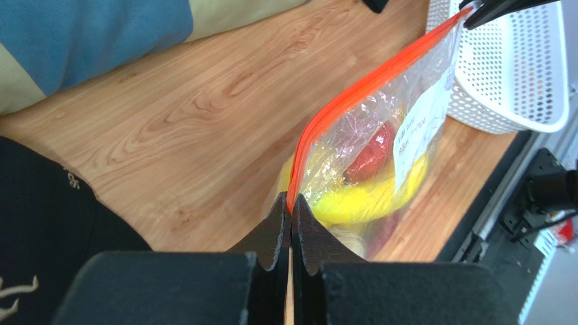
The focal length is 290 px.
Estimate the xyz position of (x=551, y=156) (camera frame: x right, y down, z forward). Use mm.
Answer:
(481, -17, 539)

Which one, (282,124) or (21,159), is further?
(282,124)

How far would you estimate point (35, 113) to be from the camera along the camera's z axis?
30.5 cm

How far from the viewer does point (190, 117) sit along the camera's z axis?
355 millimetres

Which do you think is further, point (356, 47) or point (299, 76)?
point (356, 47)

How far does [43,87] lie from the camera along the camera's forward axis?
0.882 feet

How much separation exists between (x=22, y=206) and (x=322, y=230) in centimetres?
25.7

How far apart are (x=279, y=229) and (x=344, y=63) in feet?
1.326

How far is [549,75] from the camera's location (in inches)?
19.59

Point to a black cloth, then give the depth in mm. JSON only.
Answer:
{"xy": [47, 223], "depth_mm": 239}

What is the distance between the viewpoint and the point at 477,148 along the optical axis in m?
0.497

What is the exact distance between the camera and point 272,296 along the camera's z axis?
0.049 metres

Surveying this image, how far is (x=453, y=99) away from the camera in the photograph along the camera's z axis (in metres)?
0.438

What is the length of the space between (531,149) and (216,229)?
577 millimetres

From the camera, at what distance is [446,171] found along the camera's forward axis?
1.512ft

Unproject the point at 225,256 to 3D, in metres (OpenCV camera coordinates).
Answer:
(-0.008, 0.010, 0.032)

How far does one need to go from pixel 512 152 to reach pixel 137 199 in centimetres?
60.4

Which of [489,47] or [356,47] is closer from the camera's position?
[356,47]
